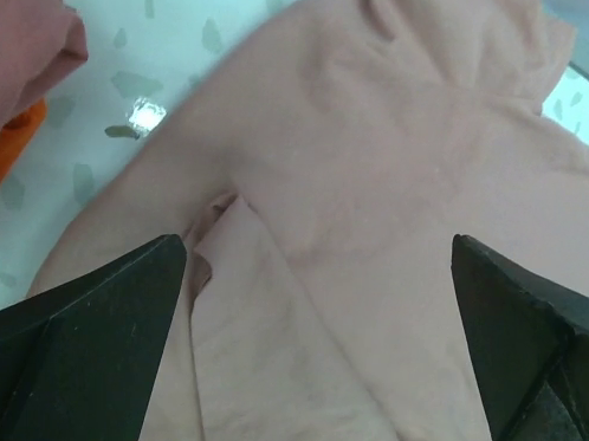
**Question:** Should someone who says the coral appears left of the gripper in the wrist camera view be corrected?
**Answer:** No

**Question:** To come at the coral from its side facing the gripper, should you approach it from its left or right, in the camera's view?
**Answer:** Right

